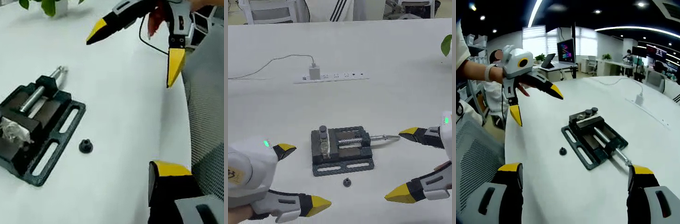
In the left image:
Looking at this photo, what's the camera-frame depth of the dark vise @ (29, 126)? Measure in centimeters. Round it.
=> 18 centimeters
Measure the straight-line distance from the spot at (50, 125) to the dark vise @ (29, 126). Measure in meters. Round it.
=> 0.04 meters
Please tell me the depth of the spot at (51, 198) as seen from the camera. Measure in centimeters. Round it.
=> 17 centimeters
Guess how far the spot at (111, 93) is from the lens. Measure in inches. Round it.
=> 12 inches
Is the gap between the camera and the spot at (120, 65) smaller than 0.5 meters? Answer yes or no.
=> yes
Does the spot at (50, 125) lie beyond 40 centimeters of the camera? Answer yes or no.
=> no
